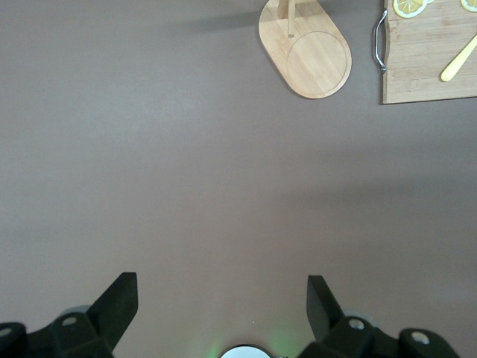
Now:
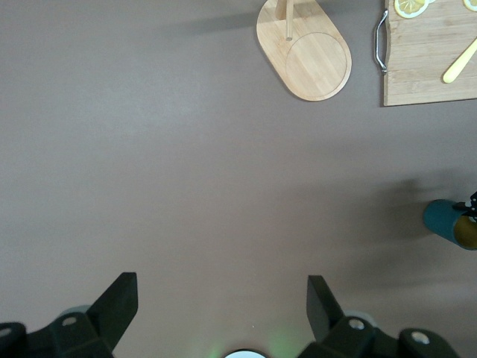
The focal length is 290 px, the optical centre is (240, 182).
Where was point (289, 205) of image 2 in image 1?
[290, 201]
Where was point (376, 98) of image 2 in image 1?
[376, 95]
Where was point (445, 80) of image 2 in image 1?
[443, 78]
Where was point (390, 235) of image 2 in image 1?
[389, 231]
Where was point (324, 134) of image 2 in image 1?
[324, 131]
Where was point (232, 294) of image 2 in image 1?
[233, 290]
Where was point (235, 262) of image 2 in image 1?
[236, 258]
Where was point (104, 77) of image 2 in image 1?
[109, 74]
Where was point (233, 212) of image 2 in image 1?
[235, 208]
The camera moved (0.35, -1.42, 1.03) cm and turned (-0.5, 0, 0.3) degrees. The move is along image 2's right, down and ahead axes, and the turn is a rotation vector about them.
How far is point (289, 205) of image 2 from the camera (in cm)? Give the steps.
Same point in image 1: (290, 201)
Lens distortion: small
Without the rotation = (290, 201) rotated by (0.5, 0, -0.3) degrees = (290, 198)
Parallax in y = 198 - 205 = -7 px, too small to triangulate
Depth by eye ≈ 63.0 cm
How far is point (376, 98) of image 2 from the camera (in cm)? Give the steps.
Same point in image 1: (376, 95)
Lens distortion: small
Without the rotation = (376, 95) rotated by (0.5, 0, -0.3) degrees = (376, 92)
Parallax in y = 92 - 98 = -6 px, too small to triangulate
Depth by eye ≈ 58.0 cm
